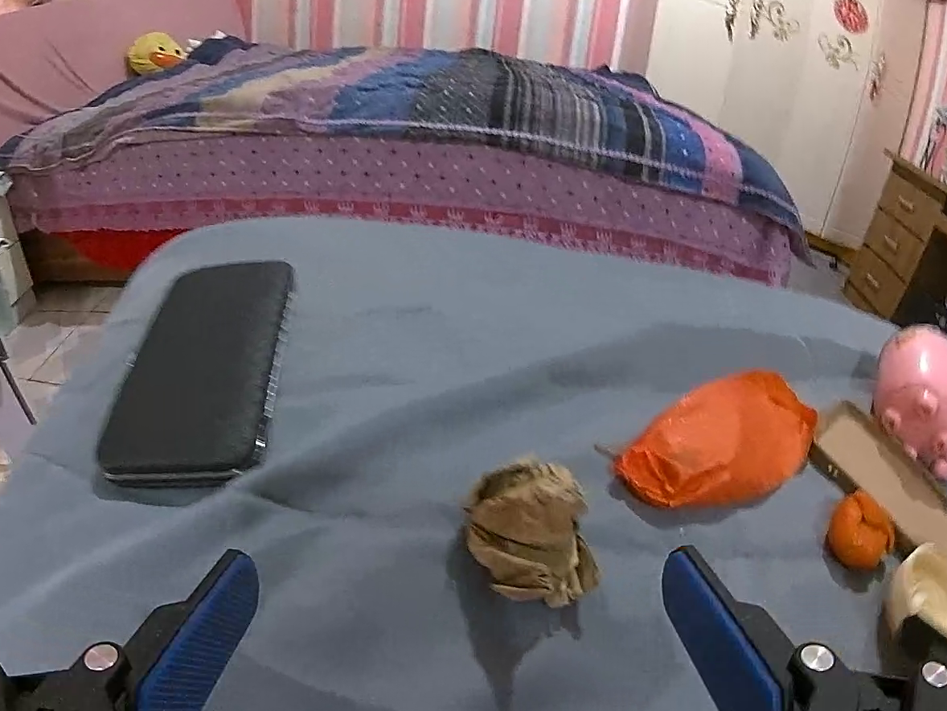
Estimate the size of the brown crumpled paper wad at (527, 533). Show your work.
Actual size ≈ 4.7 cm
Endpoints: (513, 463), (541, 601)
Size in pixels = √((541 − 513)² + (601 − 463)²) = 141 px
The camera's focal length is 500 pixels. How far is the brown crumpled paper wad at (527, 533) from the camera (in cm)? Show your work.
Depth = focal length × actual size ÷ size in pixels = 500 × 4.7 ÷ 141 = 16.7 cm
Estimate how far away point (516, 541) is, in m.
0.159
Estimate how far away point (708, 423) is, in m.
0.215
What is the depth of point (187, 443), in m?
0.184
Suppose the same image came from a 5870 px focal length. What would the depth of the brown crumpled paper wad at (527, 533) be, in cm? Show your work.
Depth = focal length × actual size ÷ size in pixels = 5870 × 4.7 ÷ 141 = 195.7 cm
